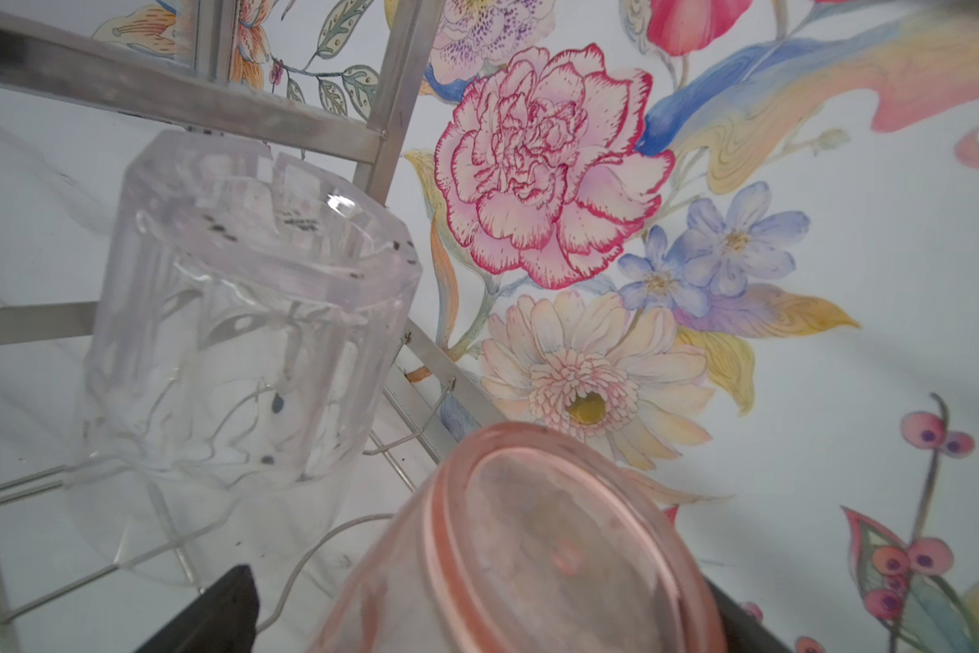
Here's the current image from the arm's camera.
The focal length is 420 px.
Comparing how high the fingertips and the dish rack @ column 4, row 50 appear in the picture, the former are lower.
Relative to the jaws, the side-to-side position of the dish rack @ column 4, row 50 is 9.6 cm to the left.
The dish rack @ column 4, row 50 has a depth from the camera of 9.0 cm.
